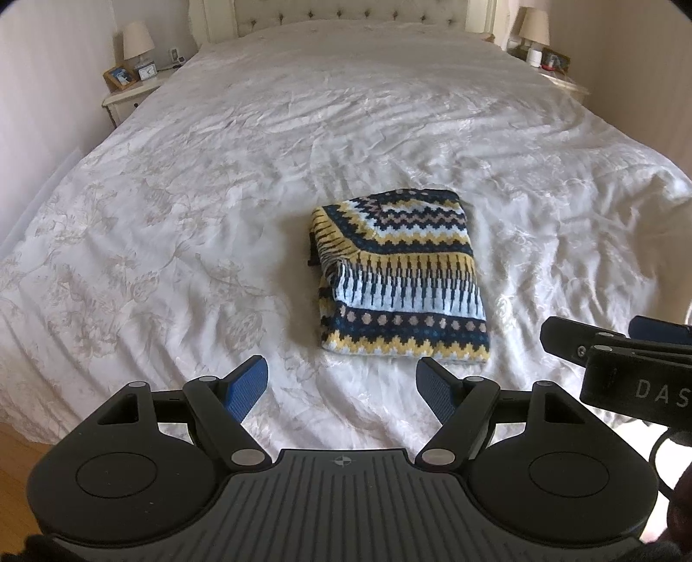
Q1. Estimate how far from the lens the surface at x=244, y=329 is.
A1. Roughly 14 inches

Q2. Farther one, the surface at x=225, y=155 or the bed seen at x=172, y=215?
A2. The surface at x=225, y=155

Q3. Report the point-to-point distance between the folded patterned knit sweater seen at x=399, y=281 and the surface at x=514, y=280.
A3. Roughly 7 inches

